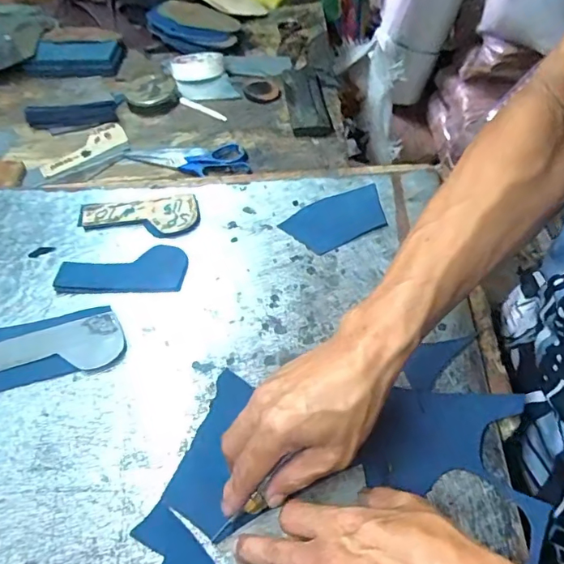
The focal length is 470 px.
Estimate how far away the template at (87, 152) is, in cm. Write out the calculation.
Endpoints: (40, 172), (123, 130)
Physical size ≈ 13.0 cm
Apparent size = √((123 − 40)² + (172 − 130)²) = 93 px
Distance from the camera = focal length × physical size / apparent size = 470 × 13.0 / 93 = 65.7 cm
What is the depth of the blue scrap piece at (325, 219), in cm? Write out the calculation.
Endpoints: (280, 229), (375, 185)
Physical size ≈ 11.4 cm
Apparent size = √((375 − 280)² + (229 − 185)²) = 105 px
Distance from the camera = focal length × physical size / apparent size = 470 × 11.4 / 105 = 51.0 cm
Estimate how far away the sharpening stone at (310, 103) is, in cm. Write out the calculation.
Endpoints: (299, 70), (314, 137)
Physical size ≈ 10.2 cm
Apparent size = √((314 − 299)² + (137 − 70)²) = 69 px
Distance from the camera = focal length × physical size / apparent size = 470 × 10.2 / 69 = 69.5 cm
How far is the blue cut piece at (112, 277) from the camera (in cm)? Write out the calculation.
Endpoints: (58, 271), (188, 268)
Physical size ≈ 13.7 cm
Apparent size = √((188 − 58)² + (271 − 268)²) = 130 px
Distance from the camera = focal length × physical size / apparent size = 470 × 13.7 / 130 = 49.5 cm
